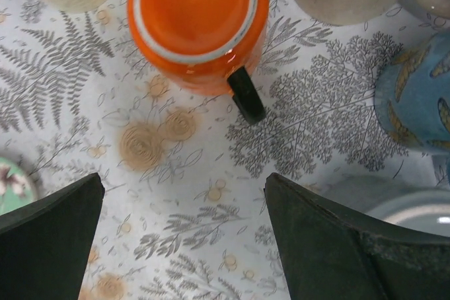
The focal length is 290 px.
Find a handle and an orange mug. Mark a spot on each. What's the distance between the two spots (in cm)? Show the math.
Handle: at (246, 98), depth ≈ 17.6 cm
Orange mug: at (198, 22), depth ≈ 15.4 cm
Difference across the image ≈ 4.9 cm
Depth difference = 17.6 − 15.4 = 2.2 cm
Total distance = √(difference across the image² + depth difference²) = √(4.9² + 2.2²) = 5.4 cm
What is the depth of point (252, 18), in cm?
14.7
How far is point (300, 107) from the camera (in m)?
0.231
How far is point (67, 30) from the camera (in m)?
0.263
